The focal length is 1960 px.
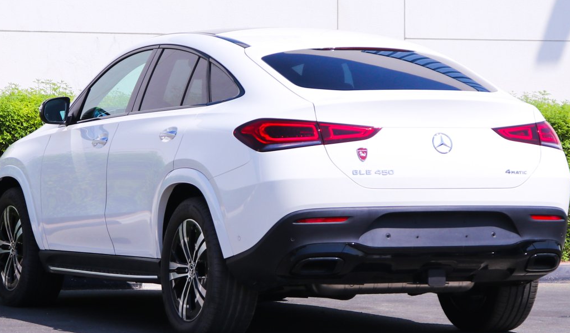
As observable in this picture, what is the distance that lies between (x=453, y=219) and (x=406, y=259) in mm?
333

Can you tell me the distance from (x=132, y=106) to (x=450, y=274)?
9.16ft

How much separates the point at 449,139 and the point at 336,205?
776mm

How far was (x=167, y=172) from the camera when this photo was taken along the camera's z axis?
35.1 feet

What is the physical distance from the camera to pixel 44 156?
13276 millimetres

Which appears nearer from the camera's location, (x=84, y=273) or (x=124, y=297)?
(x=84, y=273)

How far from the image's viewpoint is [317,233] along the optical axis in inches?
370

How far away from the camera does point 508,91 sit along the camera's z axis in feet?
83.0

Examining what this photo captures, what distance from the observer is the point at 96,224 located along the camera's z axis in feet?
39.9

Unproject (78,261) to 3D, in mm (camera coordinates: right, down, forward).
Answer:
(-1332, 614, 12652)

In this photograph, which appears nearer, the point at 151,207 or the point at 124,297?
the point at 151,207

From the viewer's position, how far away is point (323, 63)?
1053cm

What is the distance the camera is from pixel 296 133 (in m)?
9.52

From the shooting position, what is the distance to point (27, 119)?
18.0m

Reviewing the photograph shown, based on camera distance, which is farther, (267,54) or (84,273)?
(84,273)

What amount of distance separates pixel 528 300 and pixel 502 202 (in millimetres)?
1676

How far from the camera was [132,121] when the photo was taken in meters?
11.6

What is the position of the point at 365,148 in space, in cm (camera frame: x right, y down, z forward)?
(39, -9, 957)

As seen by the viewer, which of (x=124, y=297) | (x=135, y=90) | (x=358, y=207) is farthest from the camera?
(x=124, y=297)

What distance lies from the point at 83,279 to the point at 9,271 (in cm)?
243

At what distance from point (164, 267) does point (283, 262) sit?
152 cm

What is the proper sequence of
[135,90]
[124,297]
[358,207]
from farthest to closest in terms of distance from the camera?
[124,297], [135,90], [358,207]

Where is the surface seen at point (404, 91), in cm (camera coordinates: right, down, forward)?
(62, -39, 1011)
